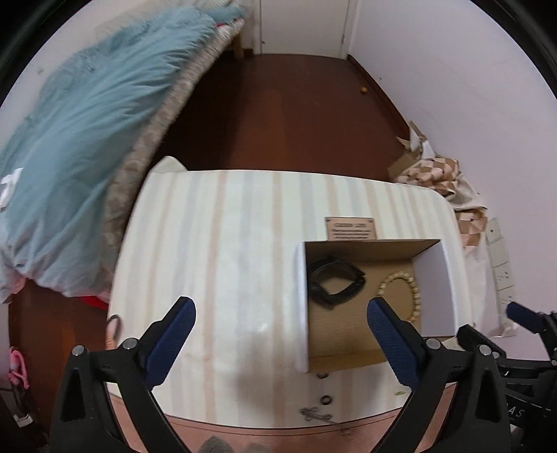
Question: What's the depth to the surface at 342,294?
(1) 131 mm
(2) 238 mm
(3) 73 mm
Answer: 2

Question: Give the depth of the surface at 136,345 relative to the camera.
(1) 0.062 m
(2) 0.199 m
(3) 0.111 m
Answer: 1

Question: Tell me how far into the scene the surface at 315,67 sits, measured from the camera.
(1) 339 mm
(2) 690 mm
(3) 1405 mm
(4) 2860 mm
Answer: 3

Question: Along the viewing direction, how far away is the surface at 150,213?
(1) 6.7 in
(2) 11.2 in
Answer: 2

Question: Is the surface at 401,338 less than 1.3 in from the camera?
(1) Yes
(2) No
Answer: 2

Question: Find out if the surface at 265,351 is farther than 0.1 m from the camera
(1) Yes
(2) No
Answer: 1

